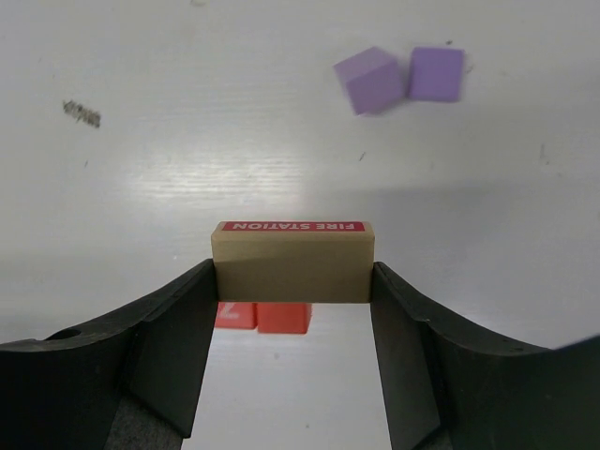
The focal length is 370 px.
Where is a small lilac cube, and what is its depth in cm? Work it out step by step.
Pixel: (369, 75)
Endpoints: (347, 92), (400, 68)
Span in pixels = sqrt((400 - 347)^2 + (92 - 68)^2) = 58 px
Actual span: about 3.1 cm
Distance from the camera = focal length * actual span / span in pixels = 370 * 3.1 / 58 = 19.8 cm
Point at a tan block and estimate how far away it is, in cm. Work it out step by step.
Pixel: (267, 262)
Endpoints: (215, 262), (372, 262)
Span in pixels = 372 - 215 = 157 px
Actual span: about 5.9 cm
Distance from the camera = focal length * actual span / span in pixels = 370 * 5.9 / 157 = 13.9 cm
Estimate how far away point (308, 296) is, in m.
0.14
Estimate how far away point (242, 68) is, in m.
0.25
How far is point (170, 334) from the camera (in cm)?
9.6
